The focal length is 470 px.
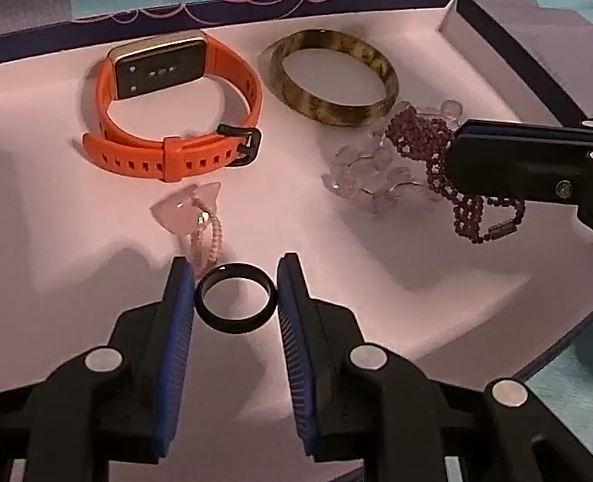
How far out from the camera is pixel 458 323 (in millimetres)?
162

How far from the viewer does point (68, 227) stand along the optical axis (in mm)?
147

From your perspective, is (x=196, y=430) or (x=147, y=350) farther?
(x=196, y=430)

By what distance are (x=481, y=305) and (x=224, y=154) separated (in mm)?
112

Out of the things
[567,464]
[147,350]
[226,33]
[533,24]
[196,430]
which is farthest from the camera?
[533,24]

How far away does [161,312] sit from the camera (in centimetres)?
9.6

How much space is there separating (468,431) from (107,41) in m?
0.190

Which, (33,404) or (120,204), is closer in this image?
(33,404)

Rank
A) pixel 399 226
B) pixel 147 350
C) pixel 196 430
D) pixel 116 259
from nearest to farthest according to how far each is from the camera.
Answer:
1. pixel 147 350
2. pixel 196 430
3. pixel 116 259
4. pixel 399 226

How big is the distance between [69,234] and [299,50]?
0.144 m

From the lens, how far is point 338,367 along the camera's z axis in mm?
86

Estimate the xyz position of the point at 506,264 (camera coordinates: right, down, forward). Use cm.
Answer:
(8.6, 1.3, 18.0)

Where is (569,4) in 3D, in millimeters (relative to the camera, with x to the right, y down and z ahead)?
(317, -239, 411)

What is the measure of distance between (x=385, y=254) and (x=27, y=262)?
0.124 meters

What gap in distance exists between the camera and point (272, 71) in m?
0.203

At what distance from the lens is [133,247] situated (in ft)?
0.490

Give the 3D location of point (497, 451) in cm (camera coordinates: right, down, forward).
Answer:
(3.3, 3.5, 6.6)

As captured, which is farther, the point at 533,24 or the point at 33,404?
the point at 533,24

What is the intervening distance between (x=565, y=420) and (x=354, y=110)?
15.5 centimetres

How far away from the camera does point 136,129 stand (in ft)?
0.570

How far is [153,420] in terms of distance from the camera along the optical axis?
73mm

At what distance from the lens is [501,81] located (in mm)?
235

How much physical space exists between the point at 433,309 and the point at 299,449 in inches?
2.66
